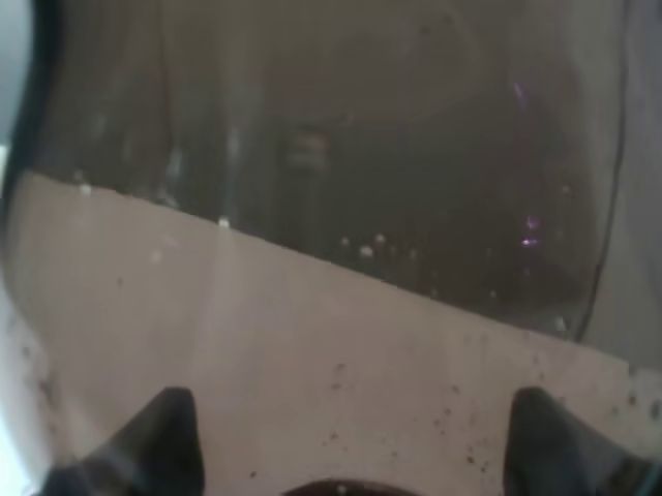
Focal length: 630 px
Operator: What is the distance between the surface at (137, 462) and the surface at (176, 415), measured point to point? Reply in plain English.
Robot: Approximately 0.6 in.
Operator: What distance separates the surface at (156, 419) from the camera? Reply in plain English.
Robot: Its depth is about 4.2 in.
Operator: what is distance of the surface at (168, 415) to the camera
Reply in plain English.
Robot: 4.2 in from the camera.
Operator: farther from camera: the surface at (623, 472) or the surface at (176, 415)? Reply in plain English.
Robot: The surface at (176, 415) is more distant.
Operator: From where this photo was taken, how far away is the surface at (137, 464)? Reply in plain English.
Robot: The camera is 3.5 in from the surface at (137, 464).
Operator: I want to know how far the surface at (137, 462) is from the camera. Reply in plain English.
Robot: 3.6 in or so.
